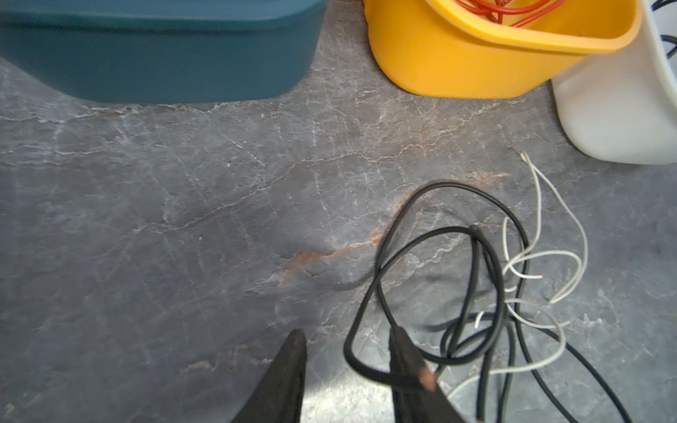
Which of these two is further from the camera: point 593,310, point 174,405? point 593,310
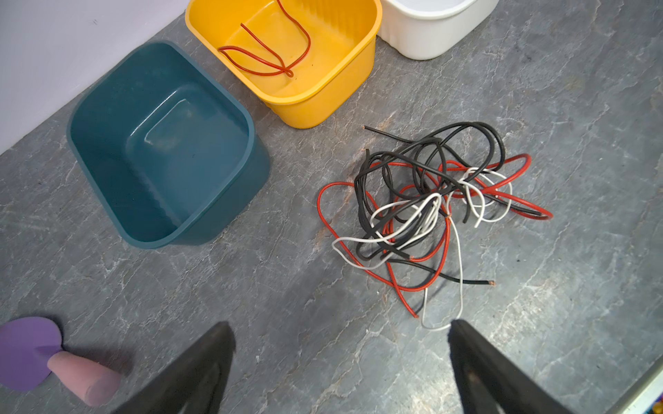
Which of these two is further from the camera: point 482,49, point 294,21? point 294,21
